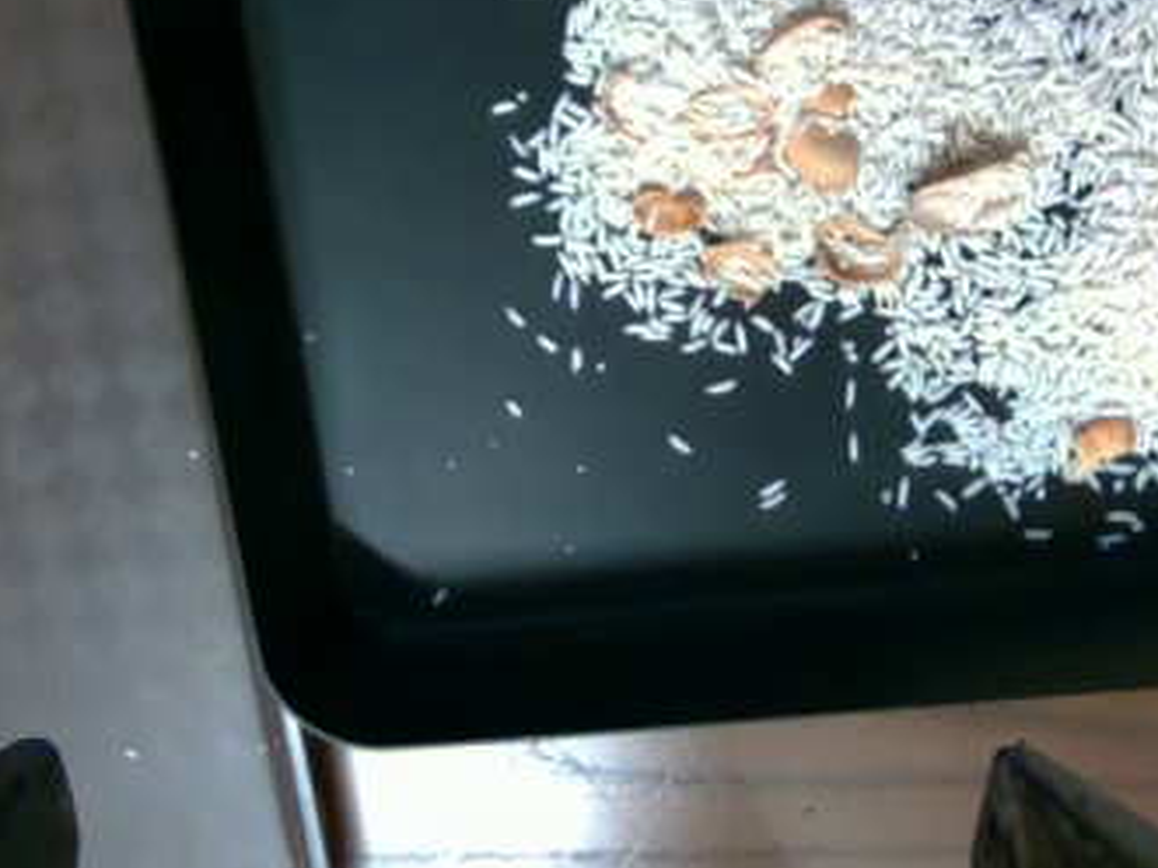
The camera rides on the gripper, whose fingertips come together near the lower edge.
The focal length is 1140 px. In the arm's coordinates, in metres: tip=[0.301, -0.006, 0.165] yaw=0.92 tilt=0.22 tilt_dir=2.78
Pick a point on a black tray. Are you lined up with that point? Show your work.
Black tray: pixel (502, 593)
Going straight down, the gripper lands at: (563, 417)
Error right in the picture ≈ -0.015 m
Error up in the picture ≈ -0.044 m
Picture right, in the arm's axes = (cos(yaw), sin(yaw)) = (cos(0.92), sin(0.92)) = (0.606, 0.796)
Picture up, in the arm's axes = (-sin(yaw), cos(yaw)) = (-0.796, 0.606)
Move = error right * picture right + error up * picture up = -0.015 * (0.606, 0.796) + (-0.044) * (-0.796, 0.606) = (0.026, -0.039) m
Target = tip + move = (0.301, -0.006) + (0.026, -0.039) = (0.327, -0.045) m
Length of the move = sqrt(0.026^2 + (-0.039)^2) = 0.047 m
Lined up (within 0.02 m)? 0.047 >= 0.02, so no
